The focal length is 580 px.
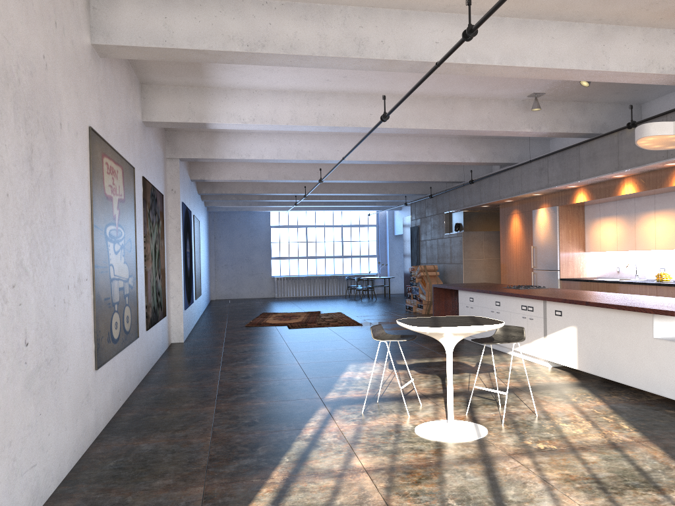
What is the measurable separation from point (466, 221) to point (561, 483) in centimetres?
1149

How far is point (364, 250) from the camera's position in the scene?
2522 centimetres

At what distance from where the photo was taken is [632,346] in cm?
604

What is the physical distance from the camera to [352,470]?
4.12 m

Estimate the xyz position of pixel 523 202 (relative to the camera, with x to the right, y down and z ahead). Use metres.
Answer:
(3.47, -1.36, 12.61)

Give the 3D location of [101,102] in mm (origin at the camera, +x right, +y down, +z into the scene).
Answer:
(-2482, -1552, 5545)

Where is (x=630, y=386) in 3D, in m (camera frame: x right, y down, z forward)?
(3.01, 1.35, 6.55)

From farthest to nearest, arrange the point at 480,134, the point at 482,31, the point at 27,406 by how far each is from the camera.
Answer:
the point at 480,134, the point at 482,31, the point at 27,406

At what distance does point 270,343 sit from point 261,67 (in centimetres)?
508

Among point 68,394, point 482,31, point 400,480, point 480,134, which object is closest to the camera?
point 400,480

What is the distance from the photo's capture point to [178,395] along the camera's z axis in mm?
6591

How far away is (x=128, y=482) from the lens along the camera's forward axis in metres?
3.99

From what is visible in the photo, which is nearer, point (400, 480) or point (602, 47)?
point (400, 480)

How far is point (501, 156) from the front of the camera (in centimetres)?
1230

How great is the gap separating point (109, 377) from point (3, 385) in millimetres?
2621

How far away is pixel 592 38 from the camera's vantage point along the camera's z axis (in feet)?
20.5

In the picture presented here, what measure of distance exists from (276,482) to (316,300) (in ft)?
58.4

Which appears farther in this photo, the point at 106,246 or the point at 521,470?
the point at 106,246

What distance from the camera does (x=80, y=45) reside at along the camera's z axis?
15.9 ft

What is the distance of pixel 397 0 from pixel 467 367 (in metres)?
4.68

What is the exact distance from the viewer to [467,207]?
565 inches

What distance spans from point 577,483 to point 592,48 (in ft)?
15.1

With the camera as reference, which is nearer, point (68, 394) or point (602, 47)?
point (68, 394)
